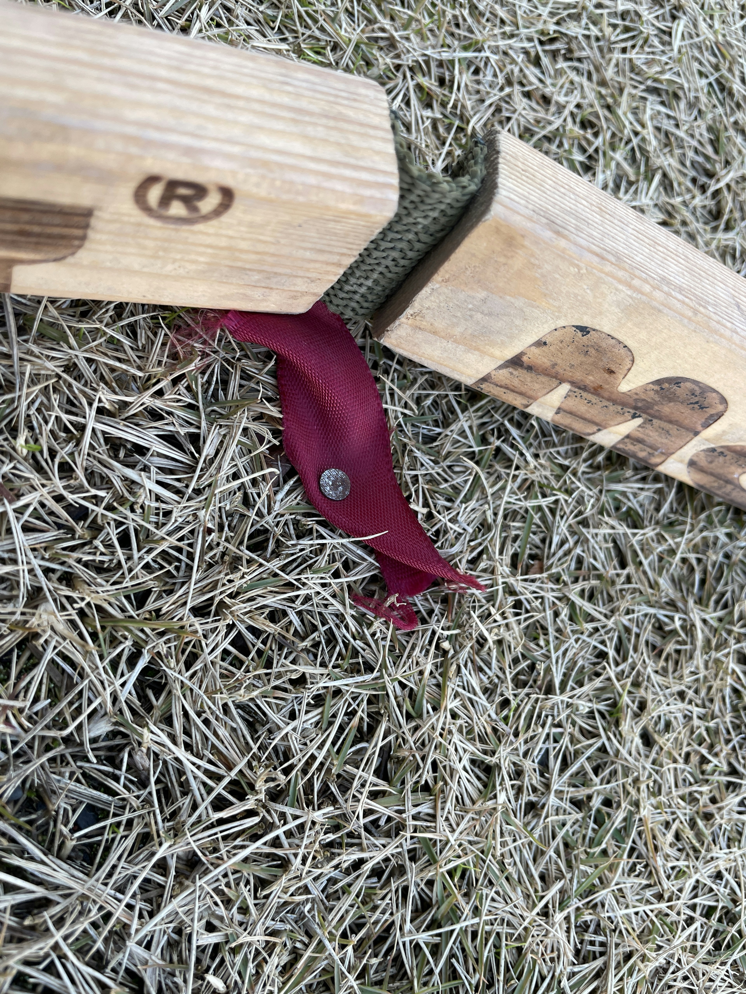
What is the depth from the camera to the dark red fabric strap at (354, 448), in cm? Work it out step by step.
Edges: (243, 311), (410, 629)
True size parallel to the image plane: about 8.5 cm
Size in the image = sqrt((410 - 243)^2 + (629 - 311)^2) = 359 px
Focal length: about 860 px
Distance = focal length * true size / size in the image = 860 * 8.5 / 359 = 20.4 cm
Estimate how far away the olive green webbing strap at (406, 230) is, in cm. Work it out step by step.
Edges: (397, 116), (326, 305)
True size parallel to the image plane: about 4.1 cm
Size in the image = sqrt((397 - 326)^2 + (305 - 116)^2) = 202 px
Distance = focal length * true size / size in the image = 860 * 4.1 / 202 = 17.5 cm
